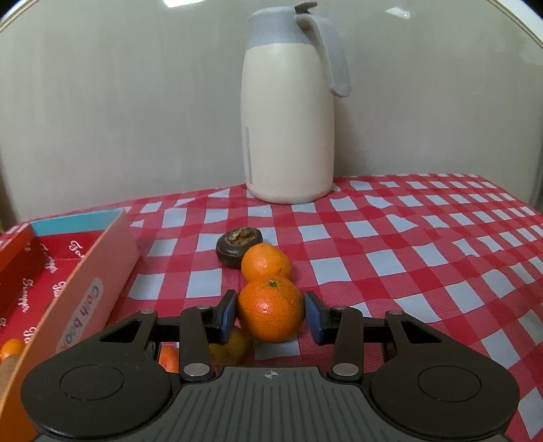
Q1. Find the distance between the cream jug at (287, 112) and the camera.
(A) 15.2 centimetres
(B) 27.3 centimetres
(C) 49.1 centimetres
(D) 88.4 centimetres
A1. B

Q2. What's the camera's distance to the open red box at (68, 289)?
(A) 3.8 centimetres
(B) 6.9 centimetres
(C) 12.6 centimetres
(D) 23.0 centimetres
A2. C

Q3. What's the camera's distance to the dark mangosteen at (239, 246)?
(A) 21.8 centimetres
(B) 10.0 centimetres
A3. A

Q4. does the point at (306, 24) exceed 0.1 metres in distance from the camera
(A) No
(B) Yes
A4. B

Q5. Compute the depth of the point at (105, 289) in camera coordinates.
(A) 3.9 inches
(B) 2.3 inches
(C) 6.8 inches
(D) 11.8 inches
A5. C

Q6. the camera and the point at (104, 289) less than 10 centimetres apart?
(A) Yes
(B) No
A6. B

